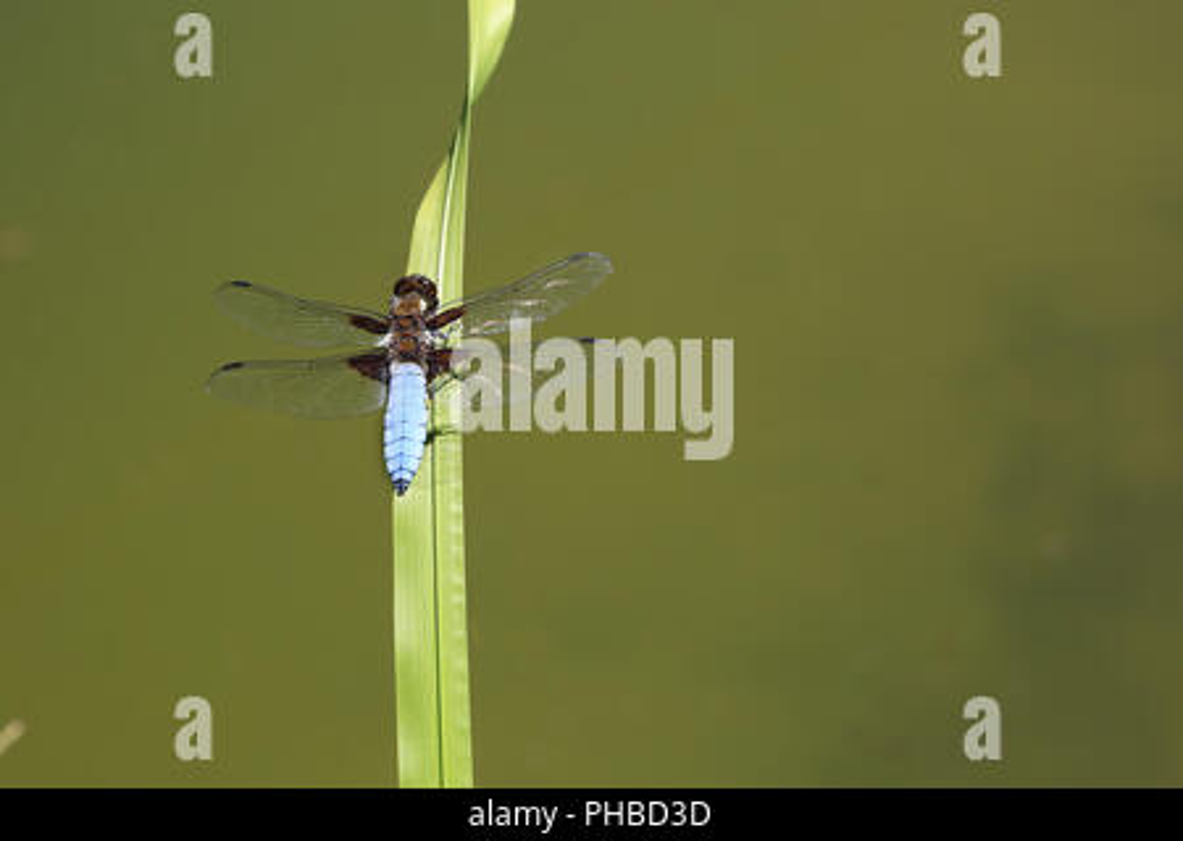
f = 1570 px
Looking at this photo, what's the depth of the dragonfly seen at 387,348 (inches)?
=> 10.7in from the camera.
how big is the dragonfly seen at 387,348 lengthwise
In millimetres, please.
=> Around 73mm long.
